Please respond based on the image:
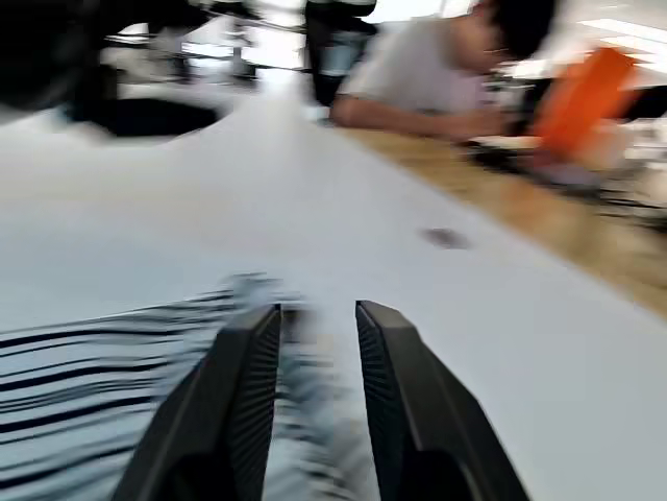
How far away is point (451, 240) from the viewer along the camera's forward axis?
381mm

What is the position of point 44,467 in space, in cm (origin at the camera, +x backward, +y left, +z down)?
(-14.3, 13.4, 9.0)

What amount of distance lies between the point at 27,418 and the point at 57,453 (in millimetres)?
27

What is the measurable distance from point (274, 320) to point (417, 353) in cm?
4.0

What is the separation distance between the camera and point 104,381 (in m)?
0.175

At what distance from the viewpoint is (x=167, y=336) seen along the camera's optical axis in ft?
0.662

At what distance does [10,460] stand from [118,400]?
1.93 inches

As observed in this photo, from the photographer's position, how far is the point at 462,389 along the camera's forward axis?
63 millimetres

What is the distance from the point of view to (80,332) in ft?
0.638

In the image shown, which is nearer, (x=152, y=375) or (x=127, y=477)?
(x=127, y=477)

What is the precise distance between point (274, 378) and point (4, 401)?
6.78 inches

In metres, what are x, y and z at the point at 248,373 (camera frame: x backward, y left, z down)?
(-0.066, 0.017, 0.021)

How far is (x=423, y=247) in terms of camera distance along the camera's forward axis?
357 millimetres

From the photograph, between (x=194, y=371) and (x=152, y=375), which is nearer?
(x=194, y=371)

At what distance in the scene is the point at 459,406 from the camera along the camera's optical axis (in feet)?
0.199

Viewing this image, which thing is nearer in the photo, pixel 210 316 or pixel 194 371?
pixel 194 371

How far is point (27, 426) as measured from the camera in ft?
0.503

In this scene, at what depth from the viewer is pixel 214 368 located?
2.59 inches

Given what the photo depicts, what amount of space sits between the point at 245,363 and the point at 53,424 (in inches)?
6.33

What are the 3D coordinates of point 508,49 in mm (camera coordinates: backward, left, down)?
(-761, -426, -538)

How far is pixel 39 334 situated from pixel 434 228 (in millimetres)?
382
